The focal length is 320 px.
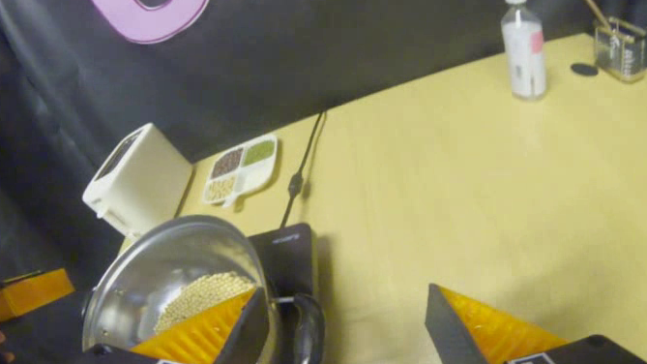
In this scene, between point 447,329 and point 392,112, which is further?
point 392,112

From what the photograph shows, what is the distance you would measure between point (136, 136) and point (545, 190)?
763mm

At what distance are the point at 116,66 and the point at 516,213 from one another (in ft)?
2.442

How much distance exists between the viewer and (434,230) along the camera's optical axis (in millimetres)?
332

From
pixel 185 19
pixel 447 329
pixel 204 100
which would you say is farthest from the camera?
pixel 204 100

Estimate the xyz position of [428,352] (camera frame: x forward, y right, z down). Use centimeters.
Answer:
(23.6, 9.4, 18.1)

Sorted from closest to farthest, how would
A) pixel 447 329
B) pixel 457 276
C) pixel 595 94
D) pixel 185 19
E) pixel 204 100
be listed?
pixel 447 329, pixel 457 276, pixel 595 94, pixel 185 19, pixel 204 100

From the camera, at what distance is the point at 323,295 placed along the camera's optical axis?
0.336 m

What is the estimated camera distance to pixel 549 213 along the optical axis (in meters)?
0.270

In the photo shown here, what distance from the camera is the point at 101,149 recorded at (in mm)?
647

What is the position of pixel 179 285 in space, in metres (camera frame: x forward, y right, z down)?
(0.328, -0.174, 0.142)

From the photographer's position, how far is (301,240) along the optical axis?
1.091 ft

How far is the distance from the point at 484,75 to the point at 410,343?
532mm

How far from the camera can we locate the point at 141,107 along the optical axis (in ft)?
1.908

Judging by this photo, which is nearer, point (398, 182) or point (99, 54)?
point (398, 182)

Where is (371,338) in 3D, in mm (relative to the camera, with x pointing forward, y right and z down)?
(273, 46, 178)

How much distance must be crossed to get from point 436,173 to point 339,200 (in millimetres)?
140

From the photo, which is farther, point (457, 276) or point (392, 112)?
point (392, 112)

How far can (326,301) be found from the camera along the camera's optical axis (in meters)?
0.328

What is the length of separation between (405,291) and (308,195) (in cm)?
23.4

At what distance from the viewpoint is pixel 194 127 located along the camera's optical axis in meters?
0.635

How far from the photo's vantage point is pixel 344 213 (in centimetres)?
41.5

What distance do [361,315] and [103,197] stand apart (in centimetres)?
49.0
